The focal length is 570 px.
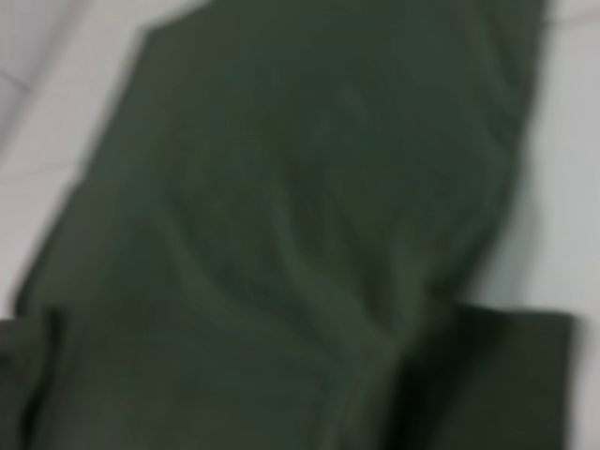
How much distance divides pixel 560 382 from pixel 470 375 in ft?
0.14

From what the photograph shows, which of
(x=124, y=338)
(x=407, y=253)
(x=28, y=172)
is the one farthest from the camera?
(x=28, y=172)

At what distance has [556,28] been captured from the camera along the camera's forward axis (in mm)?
369

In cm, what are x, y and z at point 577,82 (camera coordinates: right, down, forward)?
(16.0, -8.5, 33.7)

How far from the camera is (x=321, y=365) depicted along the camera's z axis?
0.34 m

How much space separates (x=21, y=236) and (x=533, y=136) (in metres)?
0.64

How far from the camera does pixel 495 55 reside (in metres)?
0.38

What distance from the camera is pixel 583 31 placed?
1.168ft

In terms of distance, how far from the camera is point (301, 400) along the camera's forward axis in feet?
1.11

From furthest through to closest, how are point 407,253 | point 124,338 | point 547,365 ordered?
point 124,338 → point 407,253 → point 547,365

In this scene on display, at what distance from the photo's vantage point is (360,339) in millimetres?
329

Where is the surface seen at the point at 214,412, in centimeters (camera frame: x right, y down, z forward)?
(-6.0, 12.2, 37.5)

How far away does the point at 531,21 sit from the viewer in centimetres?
37.8

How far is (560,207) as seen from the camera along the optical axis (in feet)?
1.01

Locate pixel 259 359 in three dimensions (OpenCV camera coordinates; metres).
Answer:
(-0.031, 0.087, 0.373)

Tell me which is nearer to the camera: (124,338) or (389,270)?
(389,270)

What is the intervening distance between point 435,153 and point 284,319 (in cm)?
14.7

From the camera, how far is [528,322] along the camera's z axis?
0.904 feet

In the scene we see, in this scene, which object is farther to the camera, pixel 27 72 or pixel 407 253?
pixel 27 72

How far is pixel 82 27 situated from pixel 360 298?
0.82 m

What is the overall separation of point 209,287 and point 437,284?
19.2cm

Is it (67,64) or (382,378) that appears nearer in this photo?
(382,378)

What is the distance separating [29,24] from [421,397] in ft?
2.89
